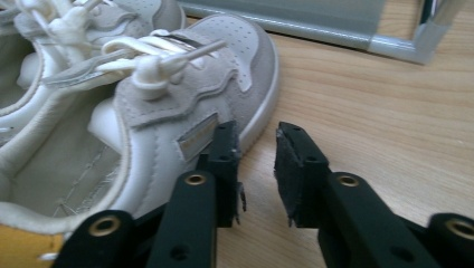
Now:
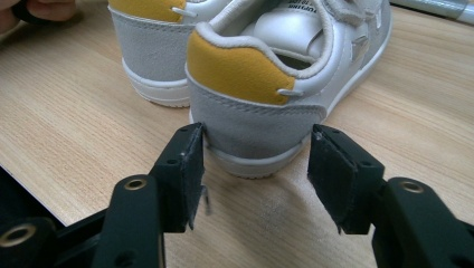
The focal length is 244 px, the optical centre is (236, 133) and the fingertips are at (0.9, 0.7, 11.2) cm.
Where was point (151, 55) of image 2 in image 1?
out of view
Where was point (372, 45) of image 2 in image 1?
[240, 112]
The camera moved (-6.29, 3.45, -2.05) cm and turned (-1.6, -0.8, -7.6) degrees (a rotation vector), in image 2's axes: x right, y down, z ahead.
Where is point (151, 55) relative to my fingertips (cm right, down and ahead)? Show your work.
Same point in image 1: out of view, so can't triangulate
Depth by eye: about 12.5 cm
Right of the camera = (x - centre x) * depth / focal length = (151 - 236) * 12.5 / 244 = -4.4 cm
Down from the camera = (y - centre y) * depth / focal length = (55 - 133) * 12.5 / 244 = -4.0 cm
From the fingertips = (right, down, depth) - fingertips = (-4.4, -4.0, 12.5) - (0.9, 0.7, 11.2) = (-5.3, -4.7, 1.3) cm
Between the fingers? no
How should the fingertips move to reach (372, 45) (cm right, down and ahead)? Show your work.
Same point in image 1: (240, 112)
Lens distortion: small
Without the rotation = (240, 112) rotated by (1.6, 0.8, 7.6) degrees = (247, 106)
Parallax in x = 247 - 372 = -125 px
Pixels from centre = 247 - 236 = 11 px
Depth = (focal length * move right - pixels from centre * move ahead) / parallax = (244 * (-6.29) - 11 * (-2.05)) / (-125) = (-1534.76 - (-22.55)) / (-125) = -1512.21 / (-125) = 12.1 cm
Right of the camera = (x - centre x) * depth / focal length = (372 - 236) * 12.1 / 244 = 6.7 cm
Down from the camera = (y - centre y) * depth / focal length = (45 - 133) * 12.1 / 244 = -4.4 cm
From the fingertips = (right, down, depth) - fingertips = (6.7, -4.4, 12.1) - (0.9, 0.7, 11.2) = (5.8, -5.1, 0.9) cm
Between the fingers? no
